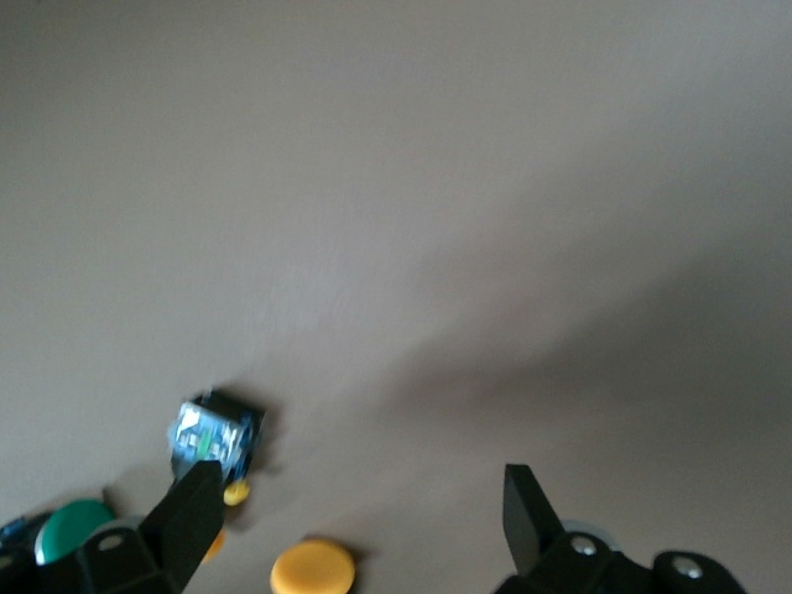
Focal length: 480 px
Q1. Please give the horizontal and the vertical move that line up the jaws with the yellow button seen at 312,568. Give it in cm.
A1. Left: 3.0 cm, then down: 7.7 cm.

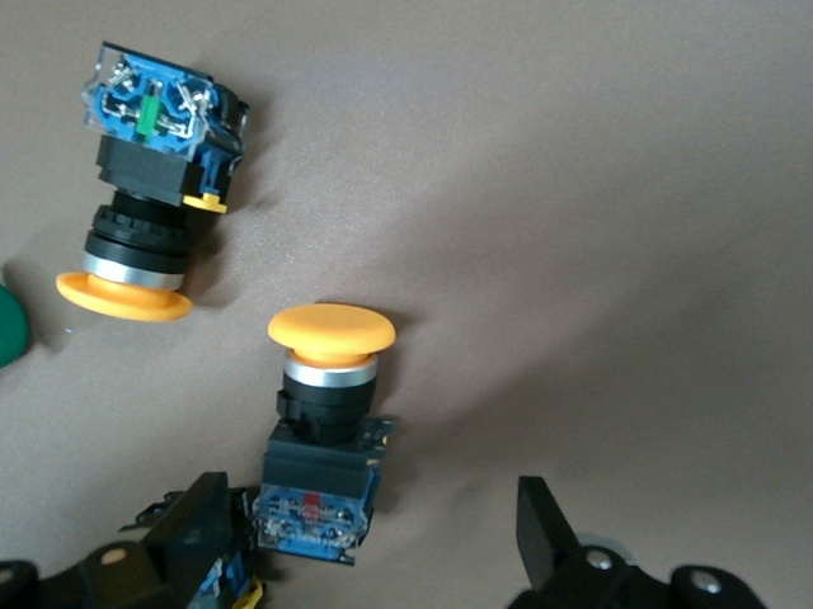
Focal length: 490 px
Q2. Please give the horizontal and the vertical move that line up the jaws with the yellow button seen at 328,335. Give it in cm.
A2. Left: 1.3 cm, then up: 5.3 cm.

